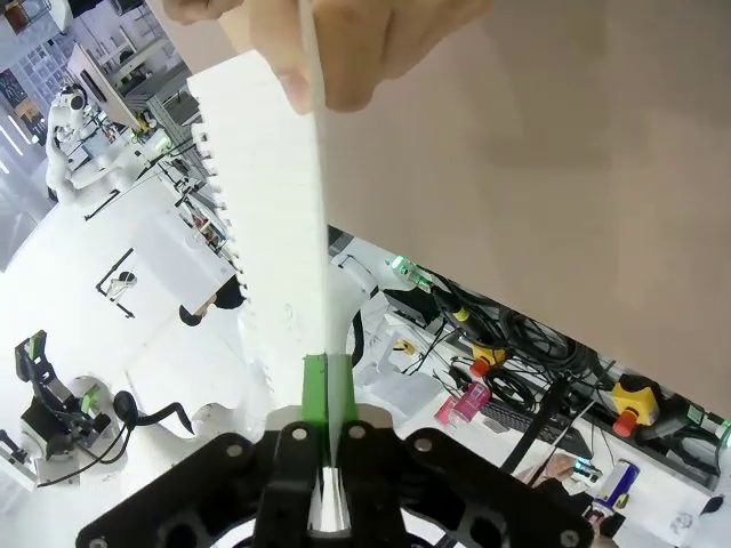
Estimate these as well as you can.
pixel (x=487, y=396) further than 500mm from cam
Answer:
Yes.
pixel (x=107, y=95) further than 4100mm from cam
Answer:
No.
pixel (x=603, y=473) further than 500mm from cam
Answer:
Yes.
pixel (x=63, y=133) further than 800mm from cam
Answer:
Yes.
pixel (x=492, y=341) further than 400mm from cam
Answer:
Yes.
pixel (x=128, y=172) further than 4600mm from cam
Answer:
No.
